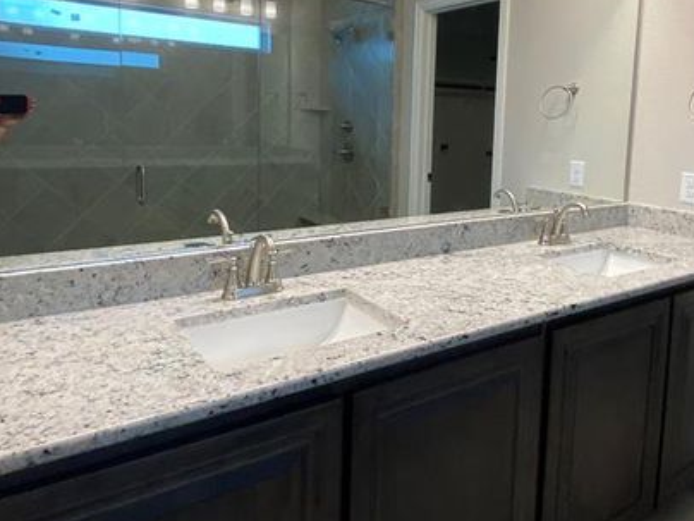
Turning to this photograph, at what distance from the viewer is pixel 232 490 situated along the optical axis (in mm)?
1046

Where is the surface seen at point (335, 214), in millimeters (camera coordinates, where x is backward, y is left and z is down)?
(-1736, 24, -150)

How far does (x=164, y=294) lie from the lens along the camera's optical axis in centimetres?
145

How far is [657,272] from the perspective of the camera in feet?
5.53

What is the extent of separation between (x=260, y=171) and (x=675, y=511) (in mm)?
1807

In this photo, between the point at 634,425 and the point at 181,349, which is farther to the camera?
the point at 634,425

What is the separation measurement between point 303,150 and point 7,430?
3.29 ft

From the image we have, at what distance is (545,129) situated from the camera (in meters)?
2.13

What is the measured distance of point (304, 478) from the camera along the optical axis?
3.65 ft

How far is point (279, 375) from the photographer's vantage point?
3.44 ft

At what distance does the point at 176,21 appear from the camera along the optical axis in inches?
57.5

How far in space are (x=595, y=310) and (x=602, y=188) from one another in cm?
98

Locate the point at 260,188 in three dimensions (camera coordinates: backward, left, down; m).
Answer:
(-1.62, 0.23, -0.21)

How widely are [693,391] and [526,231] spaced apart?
74 cm

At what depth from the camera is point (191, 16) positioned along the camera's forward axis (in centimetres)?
148

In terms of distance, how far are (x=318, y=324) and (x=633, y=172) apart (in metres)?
1.60

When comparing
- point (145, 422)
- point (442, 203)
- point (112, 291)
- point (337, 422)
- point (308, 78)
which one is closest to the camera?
point (145, 422)

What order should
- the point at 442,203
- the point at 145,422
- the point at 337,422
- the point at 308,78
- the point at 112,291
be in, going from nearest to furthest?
the point at 145,422 → the point at 337,422 → the point at 112,291 → the point at 308,78 → the point at 442,203

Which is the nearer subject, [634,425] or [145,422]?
[145,422]

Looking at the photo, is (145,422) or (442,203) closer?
(145,422)

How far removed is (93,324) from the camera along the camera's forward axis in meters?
1.29

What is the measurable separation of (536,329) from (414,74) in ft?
2.98

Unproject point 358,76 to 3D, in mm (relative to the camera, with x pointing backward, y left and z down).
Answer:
(-1708, -39, -569)
